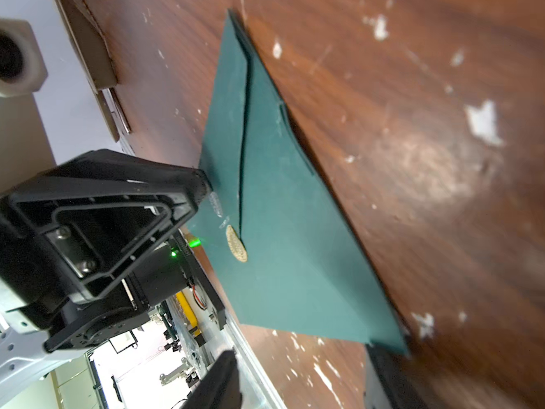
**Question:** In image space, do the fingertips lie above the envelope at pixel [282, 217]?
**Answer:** No.

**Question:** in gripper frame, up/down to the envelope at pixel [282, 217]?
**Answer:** Should be 31 mm up.

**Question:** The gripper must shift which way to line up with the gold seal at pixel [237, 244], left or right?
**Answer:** Pretty sure it's left.

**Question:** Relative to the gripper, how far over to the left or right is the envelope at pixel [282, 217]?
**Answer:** Maybe 3 mm left.

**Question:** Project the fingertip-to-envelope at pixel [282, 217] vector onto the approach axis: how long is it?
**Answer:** The envelope at pixel [282, 217]: 41 mm.

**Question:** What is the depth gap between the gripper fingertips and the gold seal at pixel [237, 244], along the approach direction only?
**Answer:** About 82 mm along the axis.

